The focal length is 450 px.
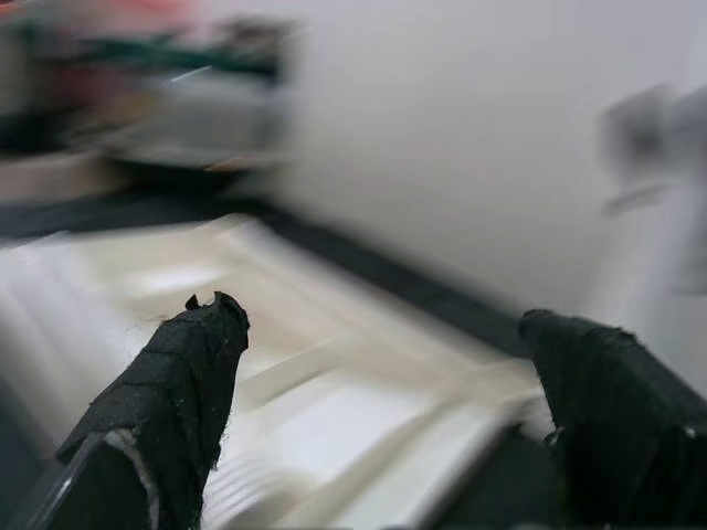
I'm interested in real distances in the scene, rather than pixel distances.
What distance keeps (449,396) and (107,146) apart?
80.1 cm

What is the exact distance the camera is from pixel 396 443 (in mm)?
357

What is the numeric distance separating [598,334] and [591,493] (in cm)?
2.7

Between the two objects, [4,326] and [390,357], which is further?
[390,357]

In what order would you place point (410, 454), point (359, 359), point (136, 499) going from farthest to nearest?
1. point (359, 359)
2. point (410, 454)
3. point (136, 499)

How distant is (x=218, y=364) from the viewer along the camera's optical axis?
8.7 cm

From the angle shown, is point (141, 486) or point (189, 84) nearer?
point (141, 486)

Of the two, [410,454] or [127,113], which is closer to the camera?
[410,454]

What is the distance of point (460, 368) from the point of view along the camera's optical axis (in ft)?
1.59

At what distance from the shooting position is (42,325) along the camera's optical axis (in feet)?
1.22

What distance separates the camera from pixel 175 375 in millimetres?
69

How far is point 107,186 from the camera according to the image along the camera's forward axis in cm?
92.3

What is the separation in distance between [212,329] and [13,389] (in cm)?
36.1

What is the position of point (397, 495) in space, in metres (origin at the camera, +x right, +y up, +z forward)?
(0.029, -0.166, 0.319)

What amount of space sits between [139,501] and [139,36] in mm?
997

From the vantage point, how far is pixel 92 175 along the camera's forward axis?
941 millimetres

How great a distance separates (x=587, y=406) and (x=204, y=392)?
68 millimetres

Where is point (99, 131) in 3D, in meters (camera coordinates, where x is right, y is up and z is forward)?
(-0.535, 0.275, 0.925)

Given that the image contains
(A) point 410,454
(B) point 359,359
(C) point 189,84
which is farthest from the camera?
(C) point 189,84

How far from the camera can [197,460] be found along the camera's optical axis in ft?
0.24

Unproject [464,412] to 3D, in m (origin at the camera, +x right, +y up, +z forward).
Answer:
(0.102, -0.140, 0.421)

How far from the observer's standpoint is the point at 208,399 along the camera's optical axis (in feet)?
0.26

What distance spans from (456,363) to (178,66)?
762mm
